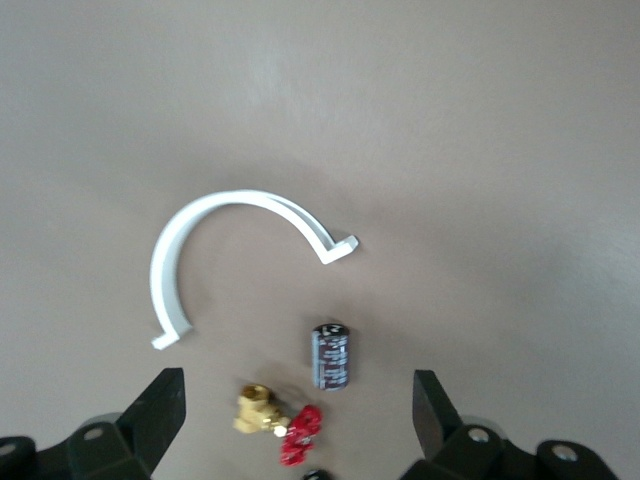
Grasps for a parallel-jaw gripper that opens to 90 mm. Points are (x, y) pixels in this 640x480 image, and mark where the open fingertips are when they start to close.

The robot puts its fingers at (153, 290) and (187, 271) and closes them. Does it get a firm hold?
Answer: Yes

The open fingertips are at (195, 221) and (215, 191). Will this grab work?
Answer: No

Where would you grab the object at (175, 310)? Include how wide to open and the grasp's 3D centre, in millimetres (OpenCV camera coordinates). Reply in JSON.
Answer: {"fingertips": [[195, 189], [215, 224]], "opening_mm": 33, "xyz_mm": [-98, -31, 323]}

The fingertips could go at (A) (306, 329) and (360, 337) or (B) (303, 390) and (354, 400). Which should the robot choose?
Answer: A

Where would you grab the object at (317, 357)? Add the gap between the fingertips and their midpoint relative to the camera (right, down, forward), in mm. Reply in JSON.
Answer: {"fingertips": [[304, 350], [362, 355]], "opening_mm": 49, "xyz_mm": [9, 91, 326]}

